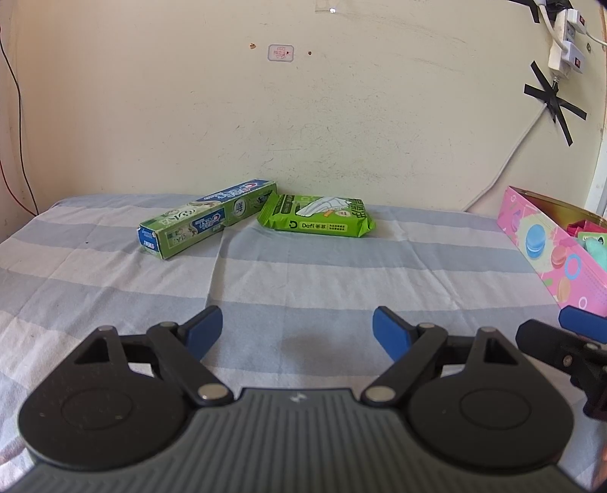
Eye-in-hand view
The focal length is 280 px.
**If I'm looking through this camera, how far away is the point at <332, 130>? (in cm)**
Its depth is about 37.5cm.

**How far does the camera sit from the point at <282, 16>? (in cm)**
I'd estimate 28.5cm.

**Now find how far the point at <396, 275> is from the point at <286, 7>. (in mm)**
approx 364mm

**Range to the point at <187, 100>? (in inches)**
Estimated at 13.4in.

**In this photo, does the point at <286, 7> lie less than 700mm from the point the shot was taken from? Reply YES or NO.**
YES

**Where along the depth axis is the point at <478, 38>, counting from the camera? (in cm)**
Maybe 28.6cm.

